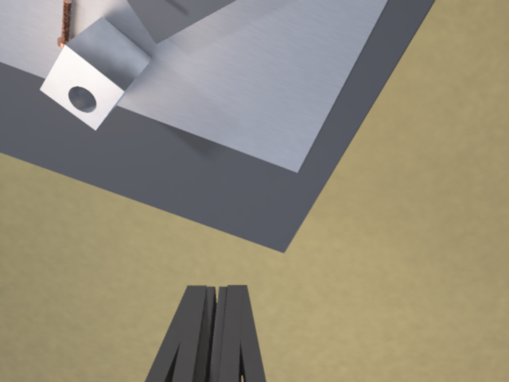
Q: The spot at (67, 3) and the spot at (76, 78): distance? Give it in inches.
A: 3
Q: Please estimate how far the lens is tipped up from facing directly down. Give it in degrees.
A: 42
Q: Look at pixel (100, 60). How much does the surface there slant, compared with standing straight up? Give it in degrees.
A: 0
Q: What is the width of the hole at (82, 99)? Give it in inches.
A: 1
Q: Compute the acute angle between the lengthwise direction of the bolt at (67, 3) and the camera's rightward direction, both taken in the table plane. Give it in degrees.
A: 69
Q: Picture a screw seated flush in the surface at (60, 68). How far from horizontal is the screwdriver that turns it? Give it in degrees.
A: 90
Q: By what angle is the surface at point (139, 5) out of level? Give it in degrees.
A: 0
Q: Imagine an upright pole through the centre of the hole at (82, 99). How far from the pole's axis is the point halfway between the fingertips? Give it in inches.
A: 10
